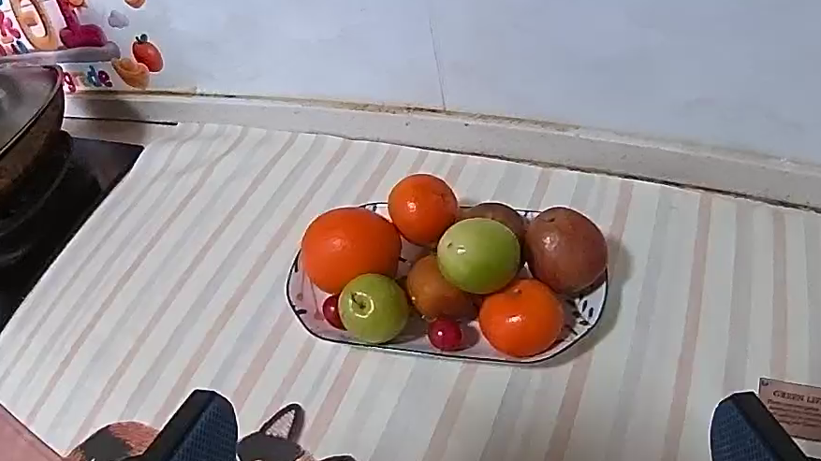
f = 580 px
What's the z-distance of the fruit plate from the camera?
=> ~0.493 m
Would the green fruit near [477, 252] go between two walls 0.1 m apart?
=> yes
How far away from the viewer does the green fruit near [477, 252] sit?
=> ~0.407 m
